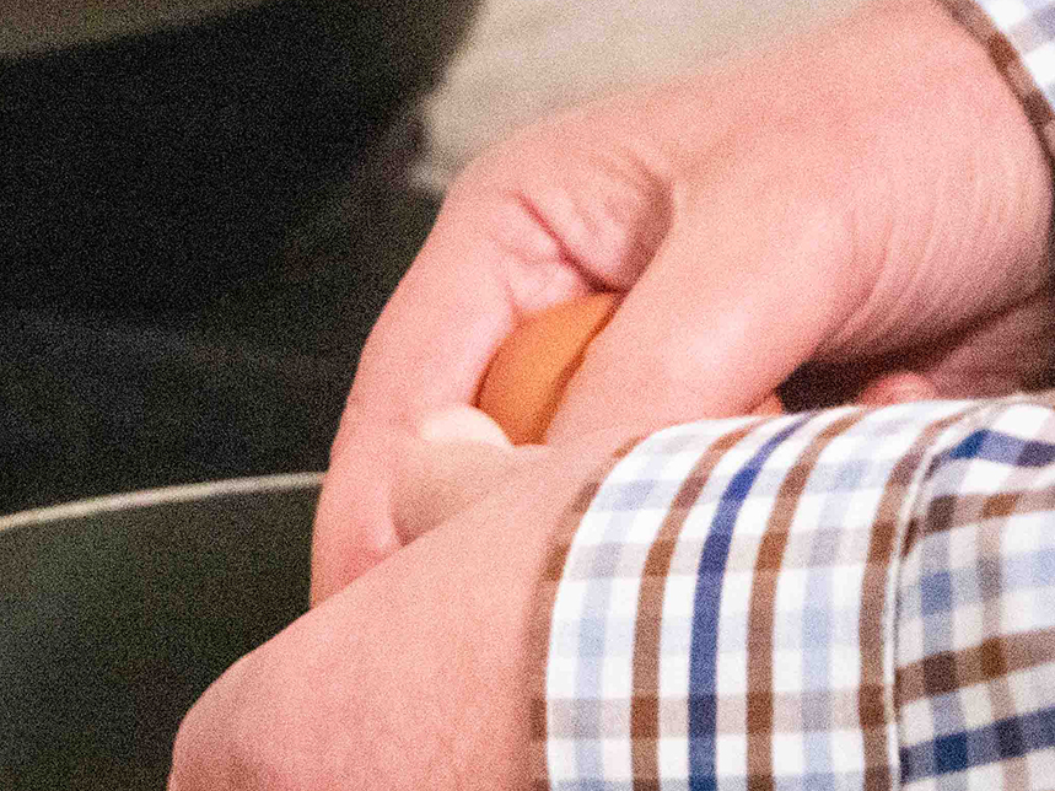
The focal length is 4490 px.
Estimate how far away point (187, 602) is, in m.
0.726
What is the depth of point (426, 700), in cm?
54.2
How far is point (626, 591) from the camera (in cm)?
52.8
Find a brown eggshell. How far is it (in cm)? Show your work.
Location: (550, 367)
Endpoints: (480, 380), (771, 392)
Apparent span = sqrt((771 - 480)^2 + (392 - 380)^2) = 291 px
Physical span ≈ 4.0 cm
Depth = focal length * physical span / apparent span = 4490 * 4.0 / 291 = 61.7 cm
